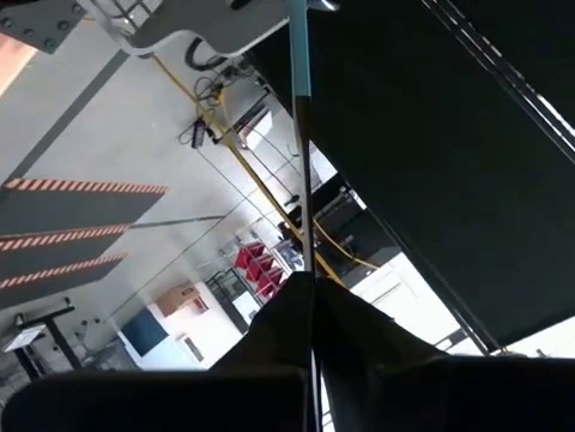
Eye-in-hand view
the point at 29,96 vs the point at 422,187 farther	The point at 29,96
depth offset the point at 74,232 relative to the point at 94,113	2.8ft
depth at the point at 386,175	4.1ft
estimated 3D distance, the point at 74,232 to the point at 209,221	6.5ft
